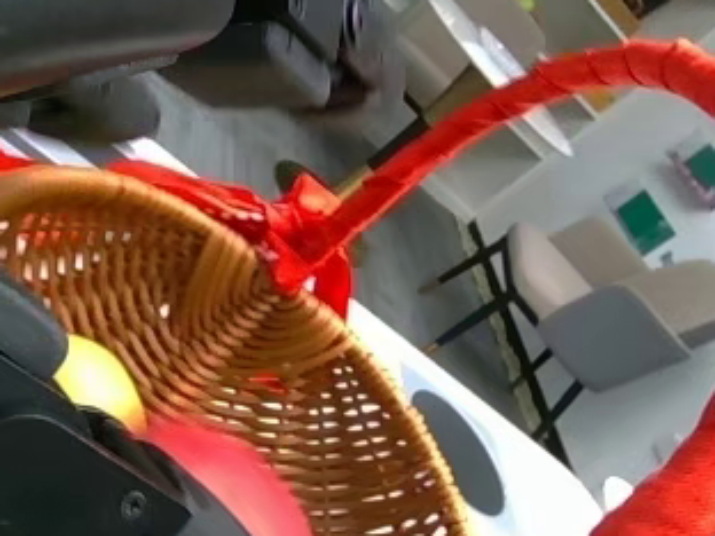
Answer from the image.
Could you check which is nearer to the camera, the basket at (388, 477) or the spot at (434, 234)? If it isn't there, say 'N/A'. the basket at (388, 477)
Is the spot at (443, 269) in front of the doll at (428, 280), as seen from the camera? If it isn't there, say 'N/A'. N/A
